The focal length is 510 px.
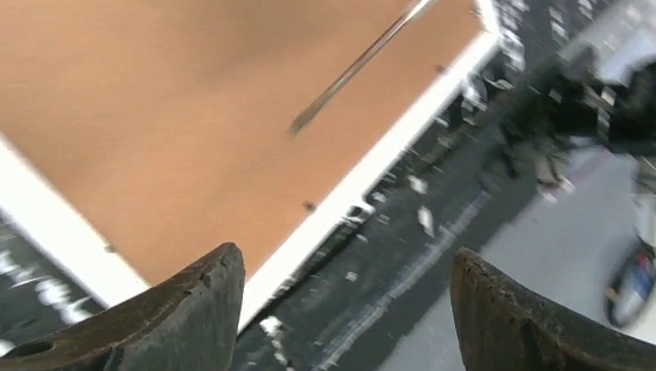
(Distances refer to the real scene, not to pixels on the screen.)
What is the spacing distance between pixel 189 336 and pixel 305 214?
8.26 inches

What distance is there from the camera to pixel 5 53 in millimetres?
198

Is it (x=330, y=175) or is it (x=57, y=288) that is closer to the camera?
(x=57, y=288)

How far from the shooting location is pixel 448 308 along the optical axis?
0.473 meters

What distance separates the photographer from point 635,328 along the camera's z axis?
0.869m

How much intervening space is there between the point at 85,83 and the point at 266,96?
92mm

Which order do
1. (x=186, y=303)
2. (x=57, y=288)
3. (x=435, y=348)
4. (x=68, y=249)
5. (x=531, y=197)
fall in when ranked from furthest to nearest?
(x=531, y=197) > (x=435, y=348) > (x=57, y=288) > (x=68, y=249) > (x=186, y=303)

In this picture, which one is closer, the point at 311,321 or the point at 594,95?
the point at 311,321

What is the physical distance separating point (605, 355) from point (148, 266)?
0.221 meters

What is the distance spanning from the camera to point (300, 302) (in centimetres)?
35.2

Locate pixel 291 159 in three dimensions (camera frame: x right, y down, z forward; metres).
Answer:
(-0.021, -0.015, 0.297)

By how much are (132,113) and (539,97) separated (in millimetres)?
421

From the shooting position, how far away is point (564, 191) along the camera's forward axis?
603mm

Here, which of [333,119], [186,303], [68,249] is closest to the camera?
[186,303]

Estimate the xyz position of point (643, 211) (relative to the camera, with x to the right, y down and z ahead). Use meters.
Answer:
(0.537, 0.045, 0.825)

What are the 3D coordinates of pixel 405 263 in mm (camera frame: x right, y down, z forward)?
(65, 65, 420)

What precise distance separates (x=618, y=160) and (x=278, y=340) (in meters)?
0.602

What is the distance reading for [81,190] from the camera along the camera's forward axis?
22.3cm

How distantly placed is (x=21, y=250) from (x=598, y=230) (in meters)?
0.707

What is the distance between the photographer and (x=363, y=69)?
322mm

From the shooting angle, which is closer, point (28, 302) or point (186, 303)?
point (186, 303)

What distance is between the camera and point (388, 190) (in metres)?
0.391

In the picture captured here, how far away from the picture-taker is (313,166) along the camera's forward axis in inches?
12.14
